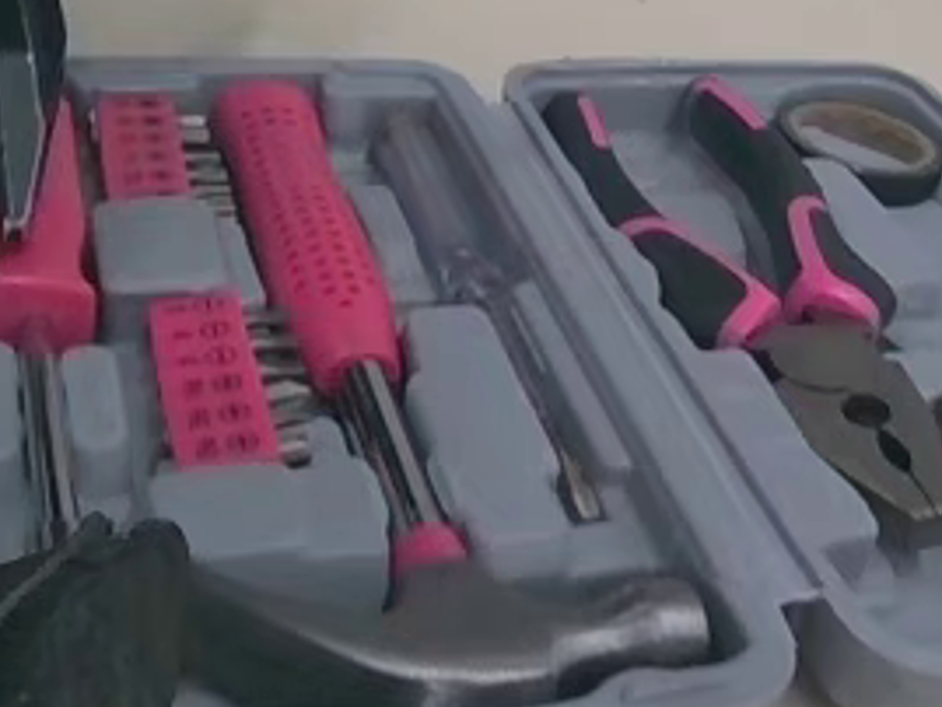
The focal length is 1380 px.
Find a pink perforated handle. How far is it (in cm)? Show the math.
Pixel: (309, 236)
Edges: (257, 254), (360, 217)
Apparent size = sqrt((360 - 257)^2 + (254 - 217)^2) = 109 px
Actual size: about 2.1 cm
Depth = focal length * actual size / apparent size = 1380 * 2.1 / 109 = 26.6 cm
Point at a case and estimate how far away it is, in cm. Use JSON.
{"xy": [922, 638], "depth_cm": 21.9}
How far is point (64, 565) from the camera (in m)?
0.083
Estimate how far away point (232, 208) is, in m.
0.276
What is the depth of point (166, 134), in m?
0.285
